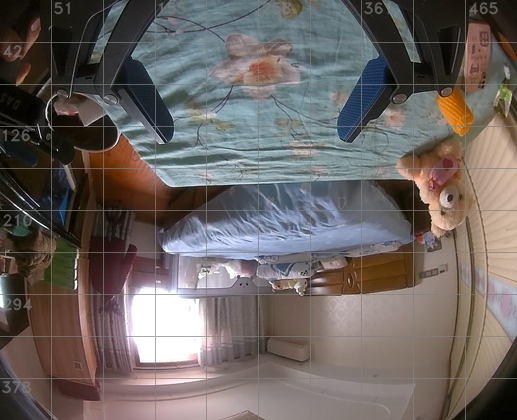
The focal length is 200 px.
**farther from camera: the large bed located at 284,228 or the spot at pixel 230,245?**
The spot at pixel 230,245

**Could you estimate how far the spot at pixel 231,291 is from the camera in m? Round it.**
About 2.1 m

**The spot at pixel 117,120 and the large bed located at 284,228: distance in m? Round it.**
About 0.6 m

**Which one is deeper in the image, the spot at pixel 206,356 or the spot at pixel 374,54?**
The spot at pixel 206,356

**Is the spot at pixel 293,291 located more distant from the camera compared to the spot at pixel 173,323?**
Yes

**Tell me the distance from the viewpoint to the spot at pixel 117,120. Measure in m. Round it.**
About 0.3 m

